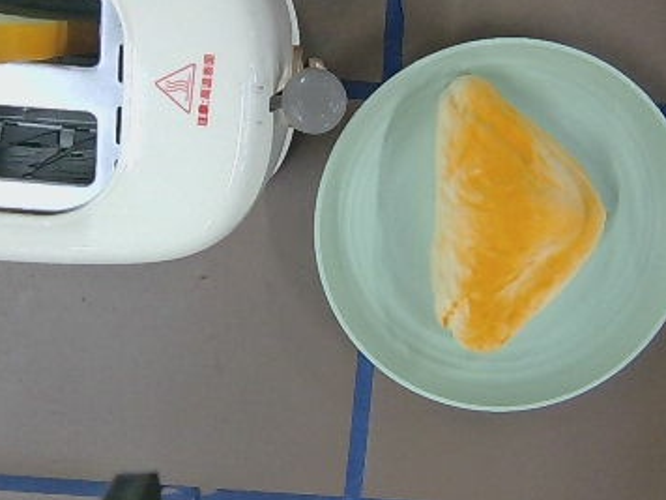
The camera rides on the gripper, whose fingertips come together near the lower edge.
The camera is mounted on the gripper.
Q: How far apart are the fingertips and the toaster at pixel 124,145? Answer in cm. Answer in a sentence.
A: The toaster at pixel 124,145 is located 18.9cm from the end effector's fingertips.
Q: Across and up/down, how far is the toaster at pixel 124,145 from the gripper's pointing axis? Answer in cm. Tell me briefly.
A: Move the gripper 9.5cm to the left and 5.4cm up.
